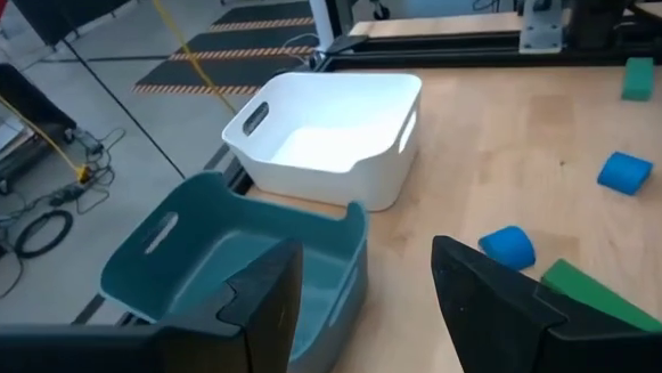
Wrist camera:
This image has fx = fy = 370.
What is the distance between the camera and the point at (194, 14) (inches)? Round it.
That's 168 in.
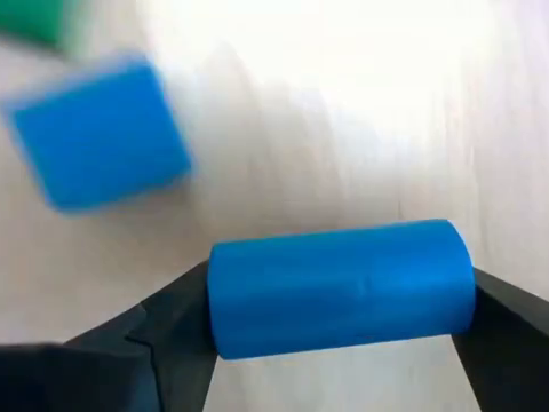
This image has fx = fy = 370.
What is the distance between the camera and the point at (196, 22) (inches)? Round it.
That's 4 in.
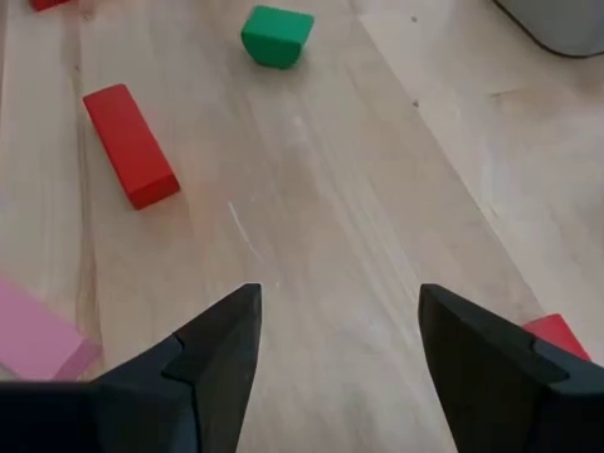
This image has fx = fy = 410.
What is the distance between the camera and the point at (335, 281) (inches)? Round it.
That's 7 in.
